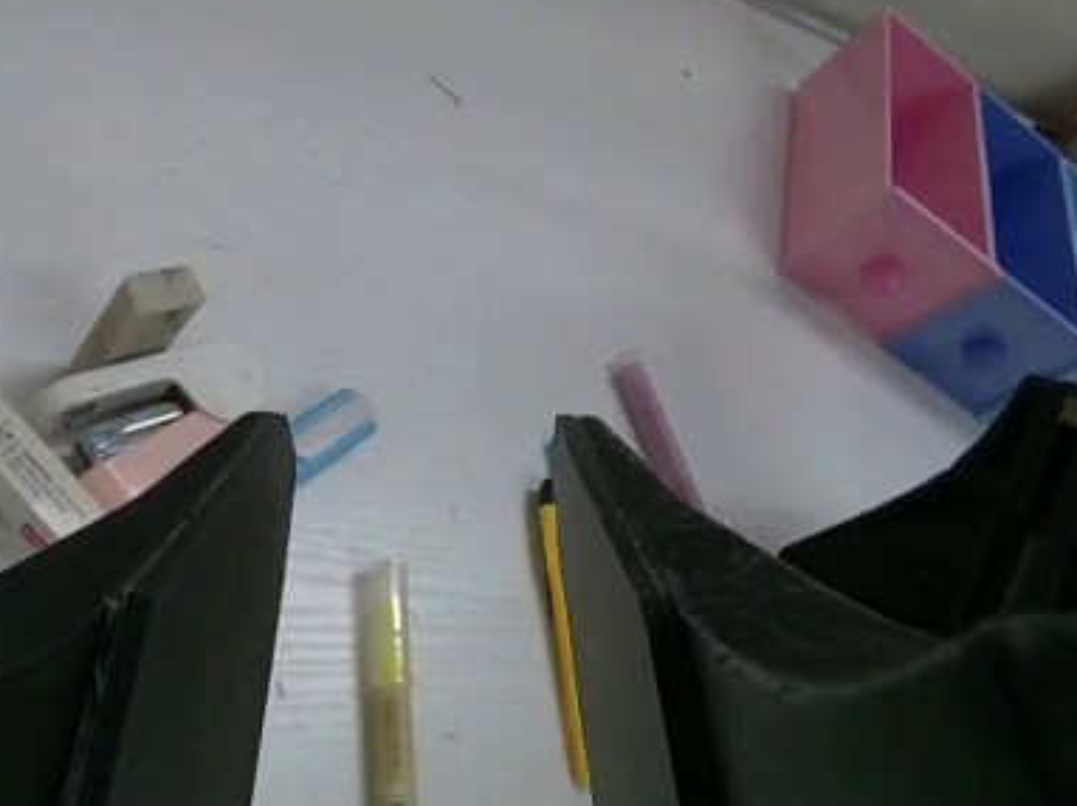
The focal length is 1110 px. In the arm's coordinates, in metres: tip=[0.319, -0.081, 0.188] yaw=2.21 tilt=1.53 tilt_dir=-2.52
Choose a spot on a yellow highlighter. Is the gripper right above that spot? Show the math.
Yellow highlighter: pixel (390, 751)
Spot straight below the gripper: (60, 750)
Gap right in the picture ≈ 0.092 m
Gap up in the picture ≈ 0.013 m
Picture right, in the arm's axes = (cos(yaw), sin(yaw)) = (cos(2.21), sin(2.21)) = (-0.597, 0.803)
Picture up, in the arm's axes = (-sin(yaw), cos(yaw)) = (-0.803, -0.597)
Move = gap right * picture right + gap up * picture up = 0.092 * (-0.597, 0.803) + 0.013 * (-0.803, -0.597) = (-0.065, 0.066) m
Target = tip + move = (0.319, -0.081) + (-0.065, 0.066) = (0.254, -0.015) m
Length of the move = sqrt((-0.065)^2 + 0.066^2) = 0.093 m
Lined up (within 0.02 m)? 0.093 >= 0.02, so no
